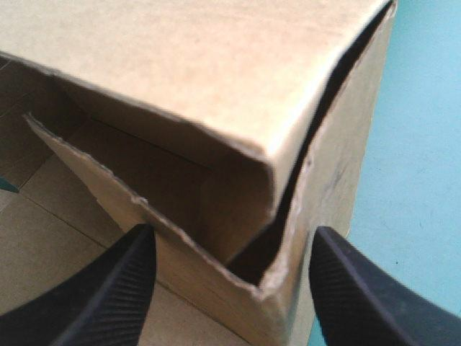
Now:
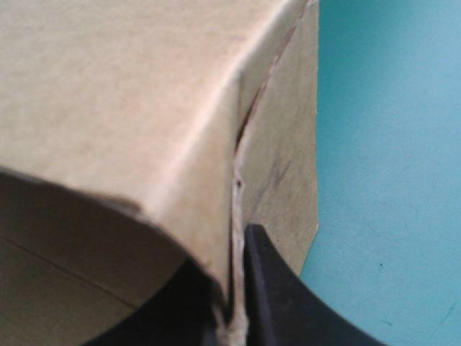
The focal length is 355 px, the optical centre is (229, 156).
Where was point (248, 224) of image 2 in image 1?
moved
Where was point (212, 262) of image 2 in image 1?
moved
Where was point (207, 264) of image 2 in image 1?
moved
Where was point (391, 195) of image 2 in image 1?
[407, 196]
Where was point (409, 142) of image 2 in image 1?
[424, 144]
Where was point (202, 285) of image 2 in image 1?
on the gripper
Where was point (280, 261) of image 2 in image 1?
on the gripper
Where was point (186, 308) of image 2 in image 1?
on the gripper
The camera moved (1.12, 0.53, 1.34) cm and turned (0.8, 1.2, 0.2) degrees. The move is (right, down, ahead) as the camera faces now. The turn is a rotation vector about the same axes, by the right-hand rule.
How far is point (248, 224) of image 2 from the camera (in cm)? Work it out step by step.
In image 1: it moved, so can't triangulate
Estimated depth ≈ 11.7 cm
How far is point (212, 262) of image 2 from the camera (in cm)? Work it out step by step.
In image 1: it moved, so can't triangulate
Estimated depth ≈ 8.1 cm
